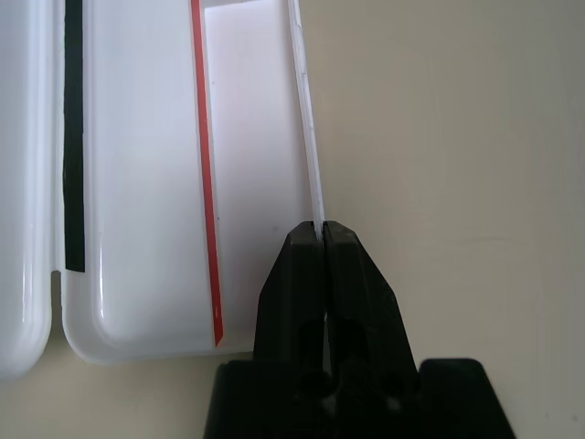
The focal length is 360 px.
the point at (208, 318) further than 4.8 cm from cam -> yes
